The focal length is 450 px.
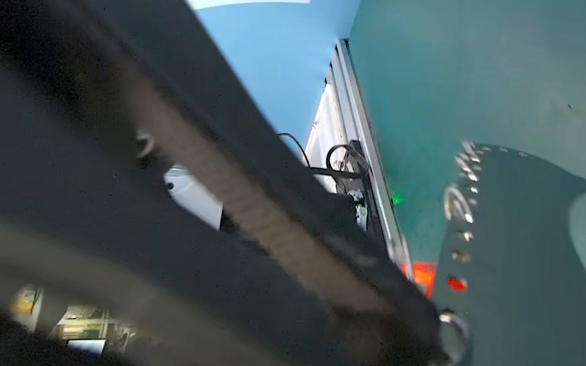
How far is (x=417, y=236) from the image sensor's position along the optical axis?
0.381 meters

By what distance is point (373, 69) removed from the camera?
53.1 centimetres

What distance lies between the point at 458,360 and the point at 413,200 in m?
0.332

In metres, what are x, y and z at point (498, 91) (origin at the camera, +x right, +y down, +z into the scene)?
(0.134, -0.054, 0.275)

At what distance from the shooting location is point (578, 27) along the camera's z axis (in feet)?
0.673

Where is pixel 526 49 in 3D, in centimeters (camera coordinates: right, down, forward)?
(14.2, -7.4, 24.8)

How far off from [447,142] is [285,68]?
456 millimetres

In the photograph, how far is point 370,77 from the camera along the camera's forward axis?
535 mm

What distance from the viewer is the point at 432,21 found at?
0.379m

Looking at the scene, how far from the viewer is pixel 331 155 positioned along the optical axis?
0.557 m

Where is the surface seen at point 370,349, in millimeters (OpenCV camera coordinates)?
(12, 21, 71)

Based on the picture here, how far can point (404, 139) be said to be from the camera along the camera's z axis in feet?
1.388

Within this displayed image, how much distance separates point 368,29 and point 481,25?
27.6 cm

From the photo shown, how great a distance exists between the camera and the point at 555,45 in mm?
223

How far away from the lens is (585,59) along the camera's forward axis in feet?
0.657
